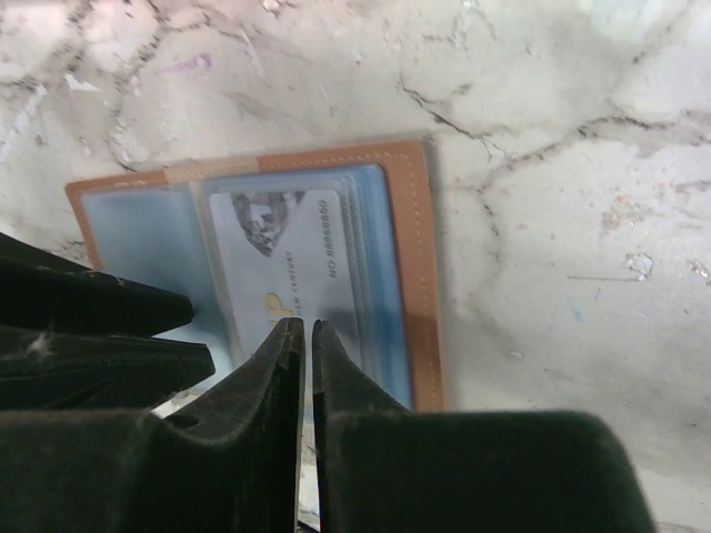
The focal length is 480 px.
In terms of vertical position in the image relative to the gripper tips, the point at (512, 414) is further down.
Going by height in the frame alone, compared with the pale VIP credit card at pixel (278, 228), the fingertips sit lower.
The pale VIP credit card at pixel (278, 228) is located 4.1 cm from the end effector's fingertips.
